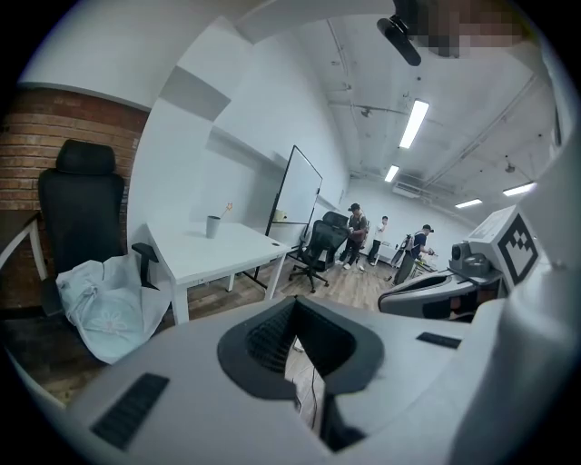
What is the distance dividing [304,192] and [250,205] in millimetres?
801

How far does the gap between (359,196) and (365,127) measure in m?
2.848

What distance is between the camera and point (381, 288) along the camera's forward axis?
249.1cm

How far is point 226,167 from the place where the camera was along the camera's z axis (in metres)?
1.129

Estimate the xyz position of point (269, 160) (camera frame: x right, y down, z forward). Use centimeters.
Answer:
(-24.3, -75.7, 137.1)

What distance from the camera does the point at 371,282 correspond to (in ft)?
8.751

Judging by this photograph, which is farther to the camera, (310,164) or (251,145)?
(310,164)

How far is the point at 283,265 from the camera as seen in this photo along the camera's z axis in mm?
2321

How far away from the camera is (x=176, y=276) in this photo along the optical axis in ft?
1.133

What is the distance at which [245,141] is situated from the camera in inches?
40.33

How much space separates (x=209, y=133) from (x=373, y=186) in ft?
18.143

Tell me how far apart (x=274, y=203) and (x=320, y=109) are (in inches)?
71.81

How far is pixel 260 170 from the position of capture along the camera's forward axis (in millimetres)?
1479

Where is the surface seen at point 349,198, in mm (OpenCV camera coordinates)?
(2274, -1258, 5052)

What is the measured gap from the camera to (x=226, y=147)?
1.043 meters

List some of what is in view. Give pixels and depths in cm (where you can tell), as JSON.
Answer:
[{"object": "cup", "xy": [213, 226], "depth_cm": 70.6}, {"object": "thin stick", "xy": [228, 208]}]

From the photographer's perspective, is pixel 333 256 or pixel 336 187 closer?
pixel 333 256

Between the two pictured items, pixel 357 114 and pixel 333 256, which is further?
pixel 357 114
